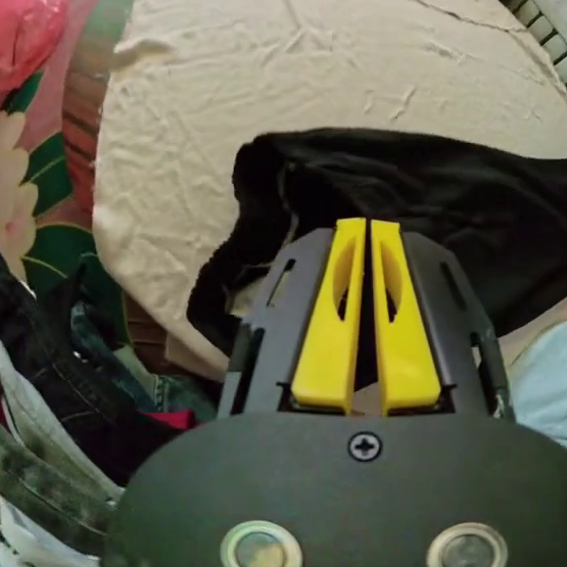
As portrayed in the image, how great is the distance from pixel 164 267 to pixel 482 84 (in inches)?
30.15

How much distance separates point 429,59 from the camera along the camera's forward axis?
1.430 ft

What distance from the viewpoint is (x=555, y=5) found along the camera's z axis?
0.543 meters

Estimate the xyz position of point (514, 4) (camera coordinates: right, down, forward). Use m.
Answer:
(1.247, -1.616, 0.737)

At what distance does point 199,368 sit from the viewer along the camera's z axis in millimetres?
400

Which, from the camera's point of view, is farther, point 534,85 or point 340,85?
point 534,85

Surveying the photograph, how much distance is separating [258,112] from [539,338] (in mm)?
627

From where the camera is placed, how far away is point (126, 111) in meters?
0.346

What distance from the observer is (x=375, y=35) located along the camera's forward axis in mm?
420

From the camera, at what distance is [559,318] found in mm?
422

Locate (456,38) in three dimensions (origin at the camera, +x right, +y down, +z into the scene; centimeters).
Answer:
(41.5, -63.5, 46.5)

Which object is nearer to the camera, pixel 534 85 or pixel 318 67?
pixel 318 67

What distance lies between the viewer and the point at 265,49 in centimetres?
38.3

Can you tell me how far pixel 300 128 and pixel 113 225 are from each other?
287mm

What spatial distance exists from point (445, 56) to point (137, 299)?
2.519ft

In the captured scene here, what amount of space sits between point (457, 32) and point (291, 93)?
0.587 meters

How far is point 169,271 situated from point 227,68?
1.027 ft

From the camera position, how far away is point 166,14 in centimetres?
36.3

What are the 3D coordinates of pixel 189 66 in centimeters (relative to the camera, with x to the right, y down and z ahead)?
(-17.1, -31.8, 36.3)

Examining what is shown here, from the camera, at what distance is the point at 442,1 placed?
482 millimetres

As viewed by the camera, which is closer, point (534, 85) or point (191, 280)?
point (191, 280)
